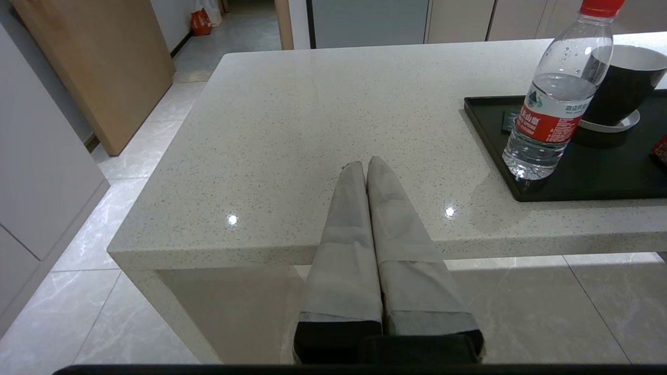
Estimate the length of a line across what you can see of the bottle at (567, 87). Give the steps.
Actual size: about 6.3 cm
Edge pixels: (536, 70), (590, 99)
Apparent size = sqrt((590 - 536)^2 + (99 - 70)^2) = 61 px
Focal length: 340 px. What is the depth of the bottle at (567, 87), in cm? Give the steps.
Distance = focal length * actual size / apparent size = 340 * 6.3 / 61 = 35.1 cm
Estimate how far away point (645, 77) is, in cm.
44.4
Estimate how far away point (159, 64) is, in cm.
264.2
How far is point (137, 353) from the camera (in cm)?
116.4
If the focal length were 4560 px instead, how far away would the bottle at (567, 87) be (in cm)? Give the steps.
Distance = focal length * actual size / apparent size = 4560 * 6.3 / 61 = 471.0 cm
